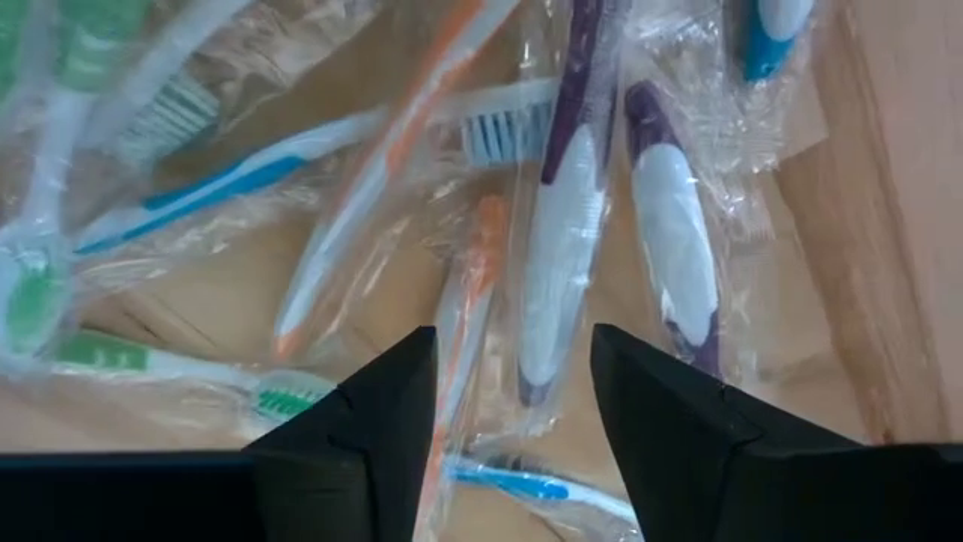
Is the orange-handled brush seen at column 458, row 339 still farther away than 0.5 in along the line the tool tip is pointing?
Yes.
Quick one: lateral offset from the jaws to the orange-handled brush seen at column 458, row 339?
Left by 1.6 cm.
